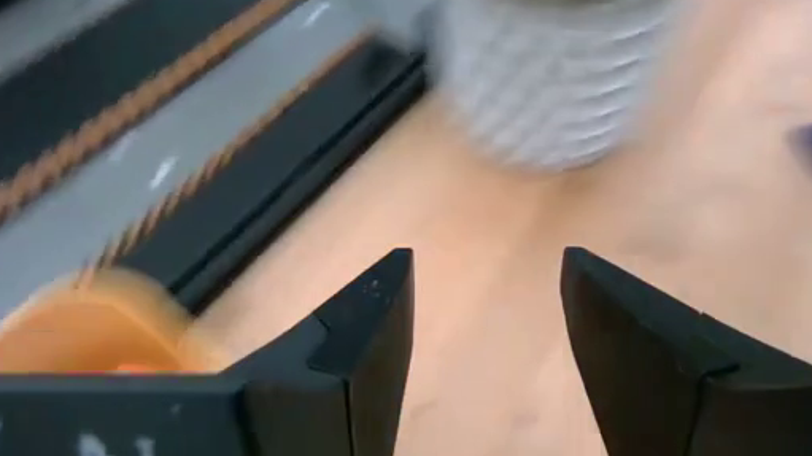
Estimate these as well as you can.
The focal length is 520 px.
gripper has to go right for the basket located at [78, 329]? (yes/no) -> no
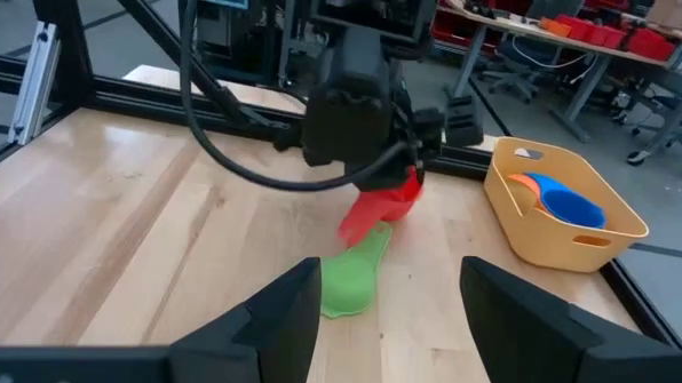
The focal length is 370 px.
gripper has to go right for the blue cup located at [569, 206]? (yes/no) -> yes
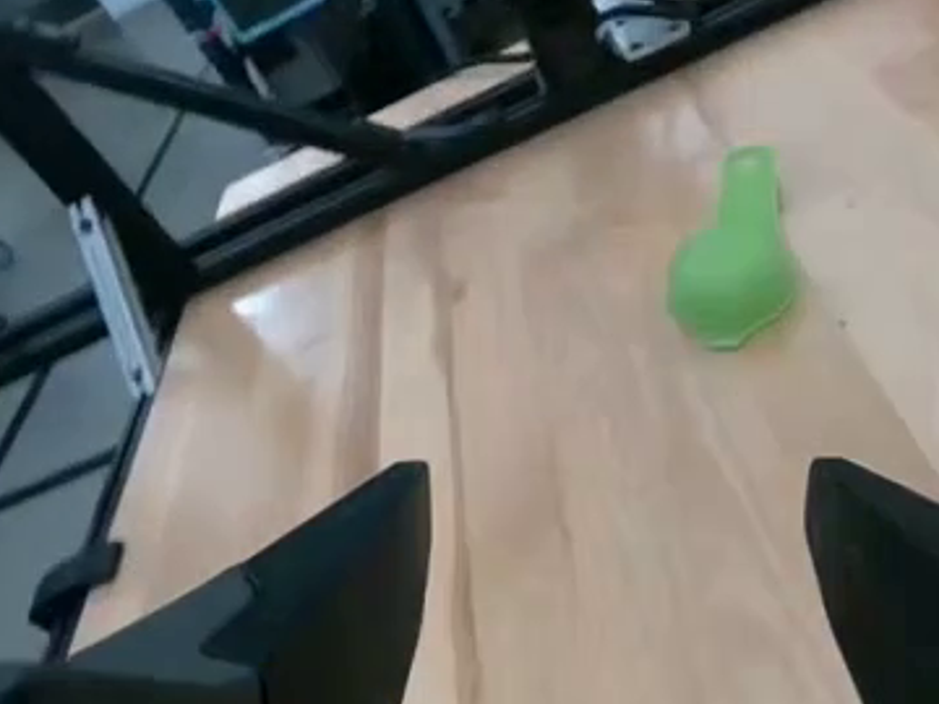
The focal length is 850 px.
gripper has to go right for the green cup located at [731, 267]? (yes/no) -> yes
